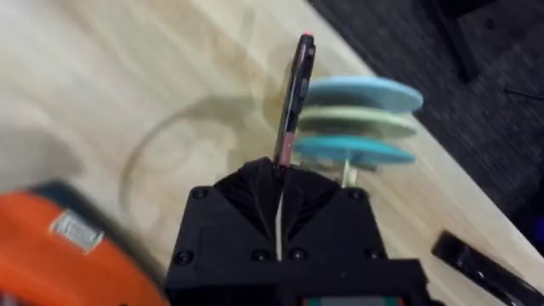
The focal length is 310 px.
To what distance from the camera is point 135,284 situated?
263mm

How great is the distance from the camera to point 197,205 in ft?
0.518

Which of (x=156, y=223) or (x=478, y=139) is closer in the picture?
(x=156, y=223)

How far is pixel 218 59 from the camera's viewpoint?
316 mm

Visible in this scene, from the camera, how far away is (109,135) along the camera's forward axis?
298 mm

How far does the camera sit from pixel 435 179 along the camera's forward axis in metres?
0.386

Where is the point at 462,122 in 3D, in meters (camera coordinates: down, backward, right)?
(-0.119, -1.436, 0.864)

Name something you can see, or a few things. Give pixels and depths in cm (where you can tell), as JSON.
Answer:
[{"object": "slim dark pen", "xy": [293, 94]}, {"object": "bag", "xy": [59, 247], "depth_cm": 23.9}]

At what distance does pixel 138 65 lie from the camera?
0.299 m

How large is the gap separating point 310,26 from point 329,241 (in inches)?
10.46

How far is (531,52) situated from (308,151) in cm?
176.2

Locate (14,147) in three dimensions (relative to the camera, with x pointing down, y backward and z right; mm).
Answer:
(-1, -281, -237)

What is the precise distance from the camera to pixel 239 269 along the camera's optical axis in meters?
0.115

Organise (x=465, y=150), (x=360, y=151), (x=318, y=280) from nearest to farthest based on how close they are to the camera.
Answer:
(x=318, y=280)
(x=360, y=151)
(x=465, y=150)

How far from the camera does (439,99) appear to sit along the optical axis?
1.400 meters

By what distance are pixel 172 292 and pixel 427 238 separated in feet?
1.214

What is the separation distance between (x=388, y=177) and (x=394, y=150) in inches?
5.82

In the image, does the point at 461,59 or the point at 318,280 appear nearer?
the point at 318,280
